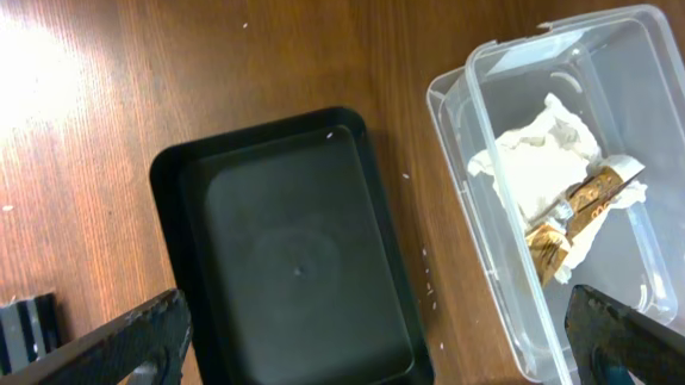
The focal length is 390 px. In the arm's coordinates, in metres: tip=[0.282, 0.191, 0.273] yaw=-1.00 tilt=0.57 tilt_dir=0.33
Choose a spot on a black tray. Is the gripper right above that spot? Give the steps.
Black tray: pixel (290, 267)
Where the gripper would land: (337, 233)
Gap right in the picture ~ -0.044 m
Gap up in the picture ~ -0.032 m
Picture right, in the arm's axes = (cos(yaw), sin(yaw)) = (cos(-1.00), sin(-1.00)) = (0.540, -0.841)
Picture up, in the arm's axes = (-sin(yaw), cos(yaw)) = (0.841, 0.540)
Move = gap right * picture right + gap up * picture up = -0.044 * (0.540, -0.841) + (-0.032) * (0.841, 0.540) = (-0.051, 0.020) m
Goal = tip + move = (0.282, 0.191) + (-0.051, 0.020) = (0.231, 0.211) m
Distance to move = sqrt((-0.051)**2 + 0.020**2) = 0.055 m
Lined up (within 0.02 m)? 0.055 >= 0.02, so no
